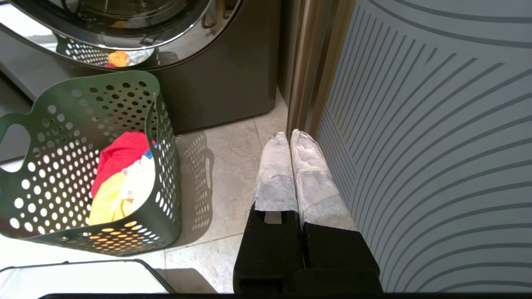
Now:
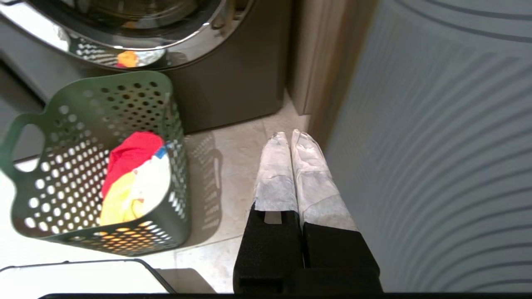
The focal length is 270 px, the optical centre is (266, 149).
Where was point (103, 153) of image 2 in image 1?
[93, 153]
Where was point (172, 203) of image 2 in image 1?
[159, 203]
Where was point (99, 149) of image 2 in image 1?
[89, 149]
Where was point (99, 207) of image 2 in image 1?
[88, 207]
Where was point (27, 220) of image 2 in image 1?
[12, 220]
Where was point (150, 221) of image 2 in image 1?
[135, 222]
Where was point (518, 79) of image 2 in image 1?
[479, 80]
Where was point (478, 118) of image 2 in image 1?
[445, 119]
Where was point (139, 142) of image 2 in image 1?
[129, 142]
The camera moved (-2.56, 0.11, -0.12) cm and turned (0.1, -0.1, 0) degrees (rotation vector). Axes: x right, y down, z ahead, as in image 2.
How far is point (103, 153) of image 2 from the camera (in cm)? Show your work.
Same point in image 1: (93, 153)
Lens distortion: small
Corrected for the turn = (93, 153) rotated by (-0.1, 0.1, 0) degrees = (94, 153)
Parallax in x = 94 - 103 = -9 px, too small to triangulate
Depth ≈ 75.2 cm
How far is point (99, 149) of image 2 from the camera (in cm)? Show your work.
Same point in image 1: (89, 149)
Lens distortion: small
Corrected for the turn = (89, 149) rotated by (-0.1, 0.1, 0) degrees = (90, 149)
Parallax in x = 90 - 99 = -9 px, too small to triangulate
Depth ≈ 73.8 cm
